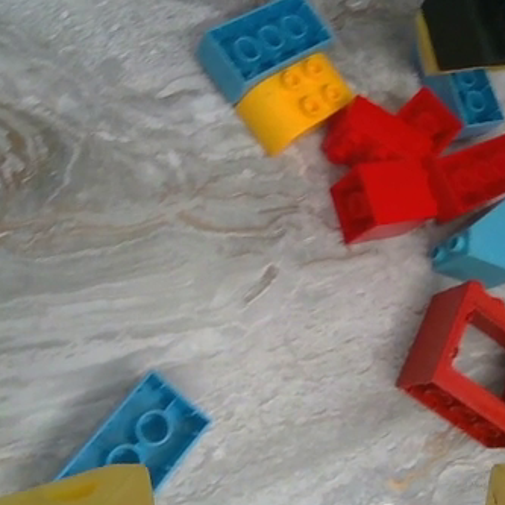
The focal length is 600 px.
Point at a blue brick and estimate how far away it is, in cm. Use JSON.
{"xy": [156, 425], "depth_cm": 22.7}
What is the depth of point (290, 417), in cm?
27.0
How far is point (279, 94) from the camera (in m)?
0.29
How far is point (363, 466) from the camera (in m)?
0.28
